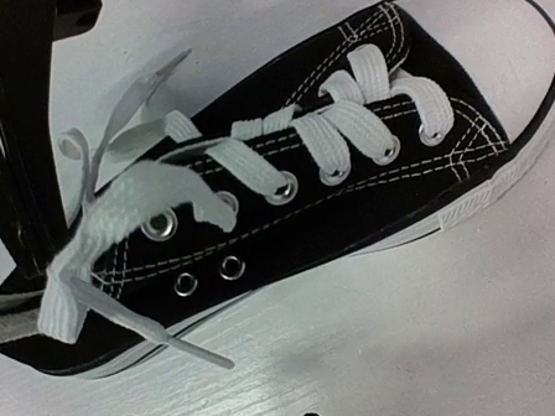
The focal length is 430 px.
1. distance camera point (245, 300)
approximately 0.163 m
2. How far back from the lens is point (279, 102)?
approximately 0.146 m
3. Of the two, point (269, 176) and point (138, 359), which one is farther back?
point (138, 359)
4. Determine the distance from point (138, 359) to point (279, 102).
approximately 0.112 m
